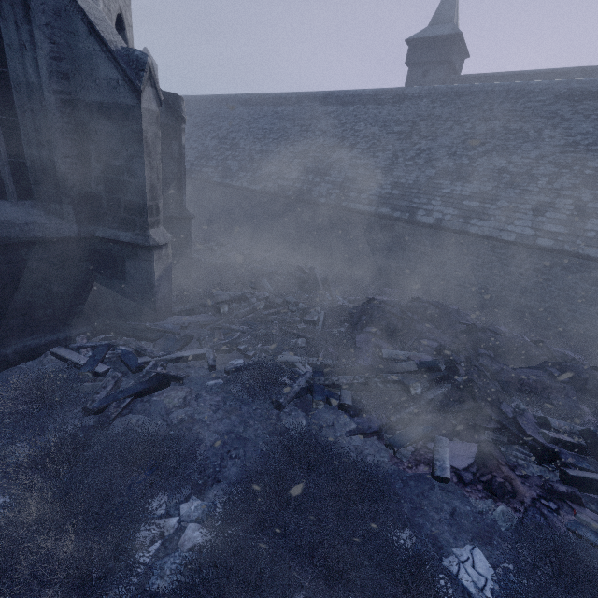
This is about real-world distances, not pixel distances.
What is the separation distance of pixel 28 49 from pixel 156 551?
708 centimetres

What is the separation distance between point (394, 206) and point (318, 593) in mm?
12153

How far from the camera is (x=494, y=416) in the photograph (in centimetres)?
523

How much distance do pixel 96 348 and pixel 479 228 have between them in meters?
11.8

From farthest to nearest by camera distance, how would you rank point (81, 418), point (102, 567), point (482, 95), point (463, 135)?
1. point (482, 95)
2. point (463, 135)
3. point (81, 418)
4. point (102, 567)

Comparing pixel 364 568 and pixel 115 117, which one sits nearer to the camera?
pixel 364 568

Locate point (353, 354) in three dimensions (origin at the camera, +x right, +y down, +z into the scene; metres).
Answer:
(1.24, 1.26, 6.80)

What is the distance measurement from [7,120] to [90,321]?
12.5 feet

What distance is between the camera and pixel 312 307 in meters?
8.76

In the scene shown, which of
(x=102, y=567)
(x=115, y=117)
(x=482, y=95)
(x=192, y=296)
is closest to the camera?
(x=102, y=567)

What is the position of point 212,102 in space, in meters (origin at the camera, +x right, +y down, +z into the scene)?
(-7.15, -16.28, 24.75)

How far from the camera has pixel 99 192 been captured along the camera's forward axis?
571cm

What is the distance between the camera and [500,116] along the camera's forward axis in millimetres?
13078

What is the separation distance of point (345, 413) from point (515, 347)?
515 centimetres

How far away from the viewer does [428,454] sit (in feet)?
15.8

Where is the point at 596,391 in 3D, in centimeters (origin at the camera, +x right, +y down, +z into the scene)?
(631, 195, 634)

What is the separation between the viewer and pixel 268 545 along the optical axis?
3.18m

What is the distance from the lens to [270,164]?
16922mm

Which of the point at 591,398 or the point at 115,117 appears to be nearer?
the point at 115,117

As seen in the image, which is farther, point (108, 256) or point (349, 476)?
point (108, 256)

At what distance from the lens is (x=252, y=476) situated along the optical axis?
405 cm

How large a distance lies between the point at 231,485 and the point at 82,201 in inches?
225

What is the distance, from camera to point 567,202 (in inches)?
391
